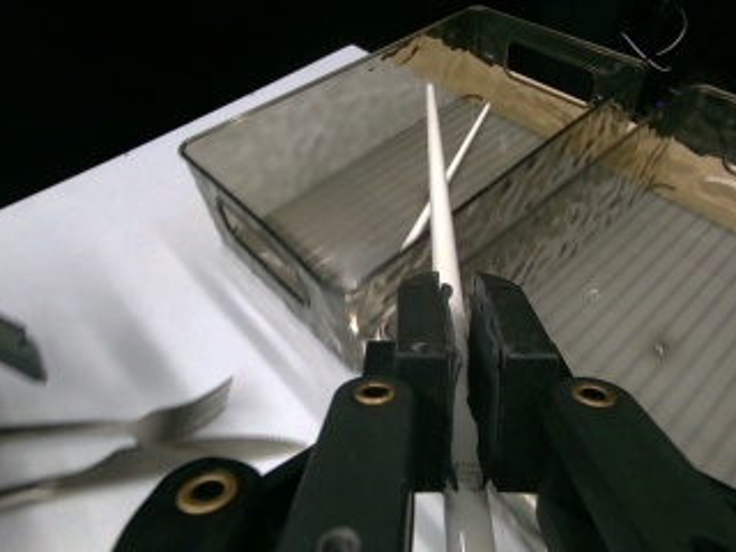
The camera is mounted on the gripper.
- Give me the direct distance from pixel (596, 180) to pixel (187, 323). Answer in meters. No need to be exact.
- 0.25 meters
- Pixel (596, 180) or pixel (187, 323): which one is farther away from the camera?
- Pixel (187, 323)
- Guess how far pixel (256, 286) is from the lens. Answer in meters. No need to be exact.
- 0.32 meters
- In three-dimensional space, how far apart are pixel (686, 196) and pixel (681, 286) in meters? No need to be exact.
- 0.08 meters
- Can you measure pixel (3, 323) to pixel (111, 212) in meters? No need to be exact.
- 0.19 meters
